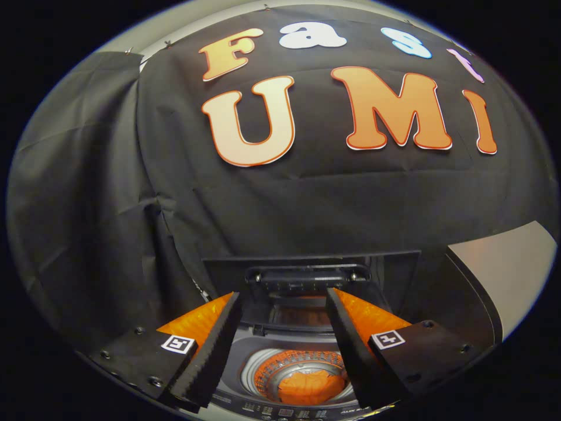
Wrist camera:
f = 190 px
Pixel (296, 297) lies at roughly 295 mm from the camera.
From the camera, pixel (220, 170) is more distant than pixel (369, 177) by 121 mm.
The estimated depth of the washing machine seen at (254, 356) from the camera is 368 mm.
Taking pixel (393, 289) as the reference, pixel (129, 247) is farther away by 249 mm.
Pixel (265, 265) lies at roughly 292 mm from the camera.
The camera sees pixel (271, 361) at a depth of 352 mm.
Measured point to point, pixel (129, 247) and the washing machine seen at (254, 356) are 582 mm apart.
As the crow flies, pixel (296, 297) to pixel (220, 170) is 530 mm.
